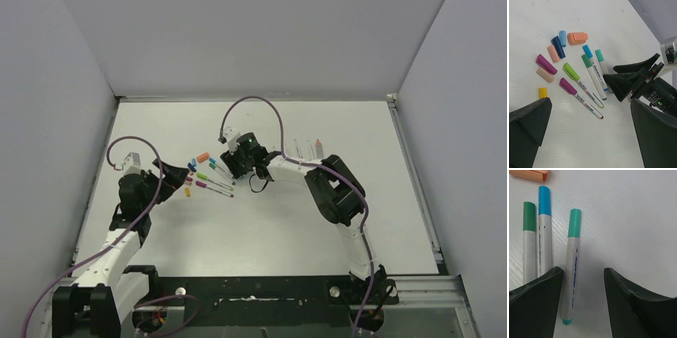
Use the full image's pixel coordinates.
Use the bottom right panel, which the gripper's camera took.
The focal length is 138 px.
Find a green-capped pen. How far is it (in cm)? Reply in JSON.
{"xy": [529, 243], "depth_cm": 14.3}
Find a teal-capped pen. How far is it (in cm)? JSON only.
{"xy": [572, 268], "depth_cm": 15.0}
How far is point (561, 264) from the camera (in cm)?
15.2
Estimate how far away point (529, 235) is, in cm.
14.2
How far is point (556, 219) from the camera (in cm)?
15.2
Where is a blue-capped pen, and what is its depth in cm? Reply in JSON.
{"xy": [544, 229], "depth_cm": 14.4}
